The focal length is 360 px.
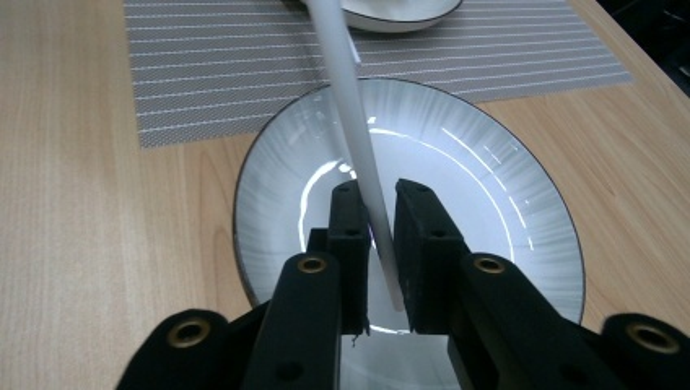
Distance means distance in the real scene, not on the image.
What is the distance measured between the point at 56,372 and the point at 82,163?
0.103 meters

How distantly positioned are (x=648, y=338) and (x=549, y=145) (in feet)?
0.847

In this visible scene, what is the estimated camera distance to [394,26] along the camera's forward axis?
0.869 ft

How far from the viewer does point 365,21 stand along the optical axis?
0.260 metres

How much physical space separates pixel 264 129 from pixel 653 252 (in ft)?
0.917

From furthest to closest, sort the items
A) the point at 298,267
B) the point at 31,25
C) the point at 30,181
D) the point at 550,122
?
1. the point at 550,122
2. the point at 31,25
3. the point at 30,181
4. the point at 298,267

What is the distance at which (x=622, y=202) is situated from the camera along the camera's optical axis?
267 millimetres

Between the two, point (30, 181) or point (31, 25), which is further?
point (31, 25)

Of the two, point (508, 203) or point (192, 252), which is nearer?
point (192, 252)

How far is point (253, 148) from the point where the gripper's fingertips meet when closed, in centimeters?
8.3

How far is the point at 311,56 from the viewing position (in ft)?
0.878

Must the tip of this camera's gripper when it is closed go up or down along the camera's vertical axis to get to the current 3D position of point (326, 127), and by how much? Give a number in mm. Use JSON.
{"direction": "up", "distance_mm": 46}

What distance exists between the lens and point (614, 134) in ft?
1.005

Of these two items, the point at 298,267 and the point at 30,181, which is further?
the point at 30,181

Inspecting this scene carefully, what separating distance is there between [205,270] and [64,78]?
0.495 feet

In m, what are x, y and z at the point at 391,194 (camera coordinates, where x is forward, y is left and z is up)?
(0.209, -0.028, 0.000)

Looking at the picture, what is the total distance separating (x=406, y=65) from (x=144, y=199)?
21.4cm

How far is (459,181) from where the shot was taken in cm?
22.2

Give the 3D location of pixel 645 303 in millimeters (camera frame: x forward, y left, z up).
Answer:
(227, -194, -70)

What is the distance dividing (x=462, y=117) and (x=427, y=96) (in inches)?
1.04

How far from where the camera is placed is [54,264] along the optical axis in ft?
0.536

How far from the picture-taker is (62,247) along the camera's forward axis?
0.550 ft

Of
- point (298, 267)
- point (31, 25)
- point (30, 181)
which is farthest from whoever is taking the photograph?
point (31, 25)

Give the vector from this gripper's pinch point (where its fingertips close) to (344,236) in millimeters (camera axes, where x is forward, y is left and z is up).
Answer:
(-36, 9, -3)

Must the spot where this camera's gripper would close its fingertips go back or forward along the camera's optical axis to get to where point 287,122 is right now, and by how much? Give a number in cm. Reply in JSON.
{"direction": "forward", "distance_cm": 7.5}

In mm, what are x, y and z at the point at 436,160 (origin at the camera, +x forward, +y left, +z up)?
(225, -59, 22)

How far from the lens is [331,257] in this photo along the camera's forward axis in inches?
2.87
